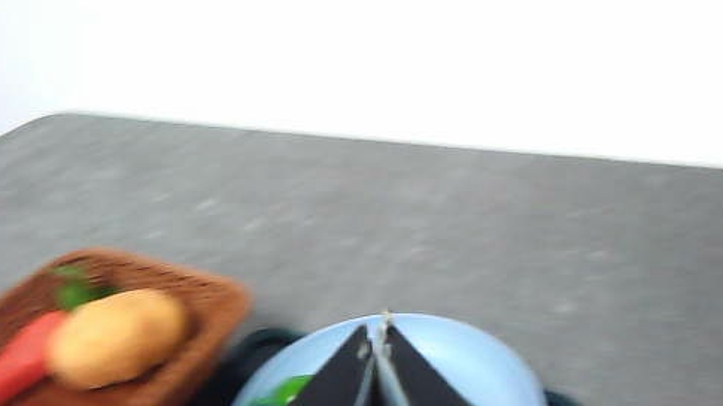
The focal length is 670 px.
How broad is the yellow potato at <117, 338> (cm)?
roughly 6.1 cm

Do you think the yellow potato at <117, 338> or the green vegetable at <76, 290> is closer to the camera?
the yellow potato

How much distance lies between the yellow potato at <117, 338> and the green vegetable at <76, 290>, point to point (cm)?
roughly 10.5 cm

